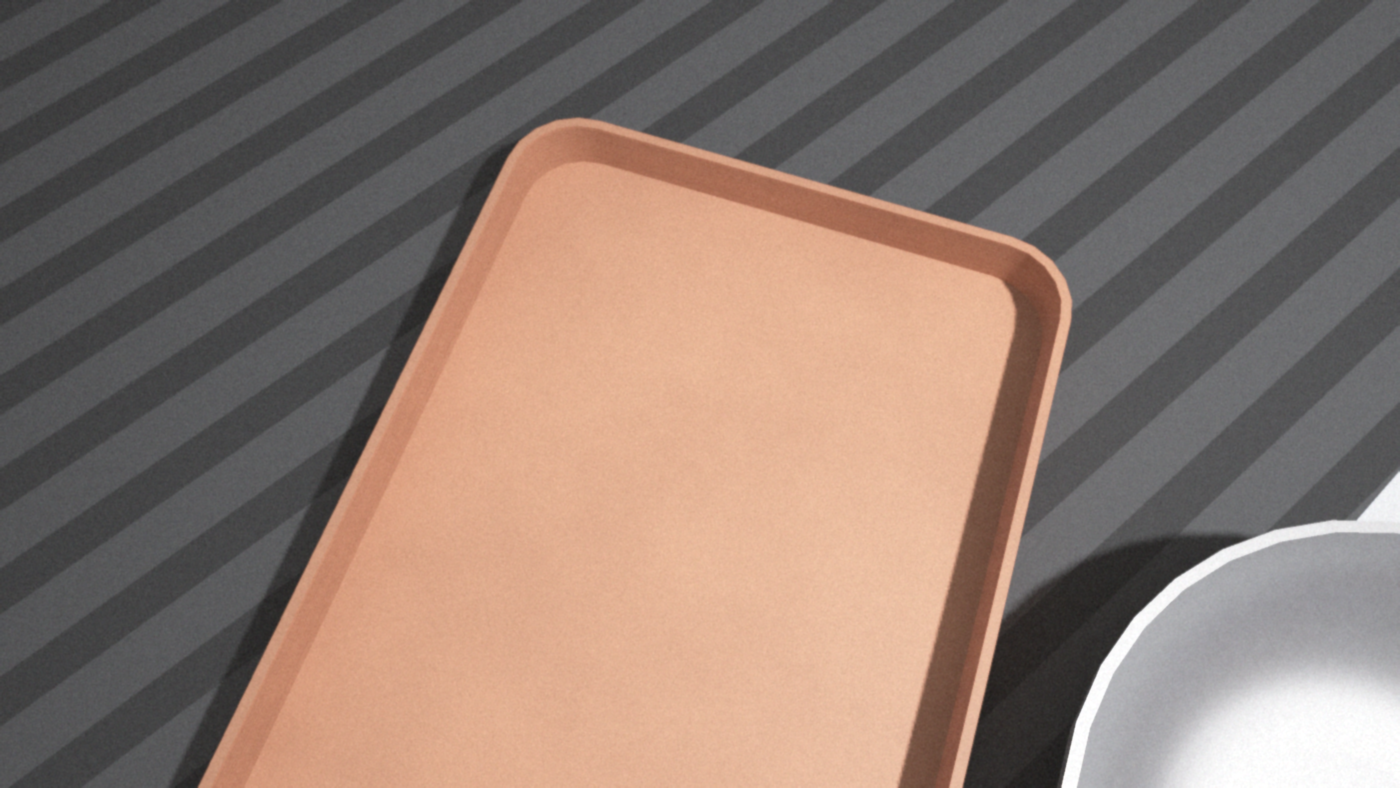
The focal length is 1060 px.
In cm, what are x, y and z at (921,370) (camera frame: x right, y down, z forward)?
(7.1, -0.8, 33.9)

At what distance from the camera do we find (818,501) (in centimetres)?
32.2

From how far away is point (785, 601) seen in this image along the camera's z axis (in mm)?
311

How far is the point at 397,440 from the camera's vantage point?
322 millimetres

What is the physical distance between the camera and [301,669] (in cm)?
30.4

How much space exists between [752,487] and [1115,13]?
233mm

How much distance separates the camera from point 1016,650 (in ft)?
1.01

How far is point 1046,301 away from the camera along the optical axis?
33.8cm

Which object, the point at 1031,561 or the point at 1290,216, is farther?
the point at 1290,216

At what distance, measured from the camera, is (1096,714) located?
0.880 feet

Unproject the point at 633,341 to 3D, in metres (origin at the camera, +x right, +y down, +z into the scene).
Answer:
(-0.022, -0.017, 0.343)

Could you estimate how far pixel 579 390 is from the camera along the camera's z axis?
337 mm

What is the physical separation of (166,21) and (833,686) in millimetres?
342

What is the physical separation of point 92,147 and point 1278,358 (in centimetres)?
41.2

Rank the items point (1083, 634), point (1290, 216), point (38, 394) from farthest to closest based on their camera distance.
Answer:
point (1290, 216) → point (38, 394) → point (1083, 634)

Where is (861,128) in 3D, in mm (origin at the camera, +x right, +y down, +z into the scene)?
(58, -95, 379)

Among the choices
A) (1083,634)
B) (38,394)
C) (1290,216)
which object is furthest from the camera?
(1290,216)

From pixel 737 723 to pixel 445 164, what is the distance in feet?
0.70

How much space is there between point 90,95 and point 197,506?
6.68 inches

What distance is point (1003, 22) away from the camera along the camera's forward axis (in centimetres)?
39.7

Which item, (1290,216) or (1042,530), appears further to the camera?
(1290,216)

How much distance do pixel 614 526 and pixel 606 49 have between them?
18.3 centimetres

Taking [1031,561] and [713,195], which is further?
[713,195]
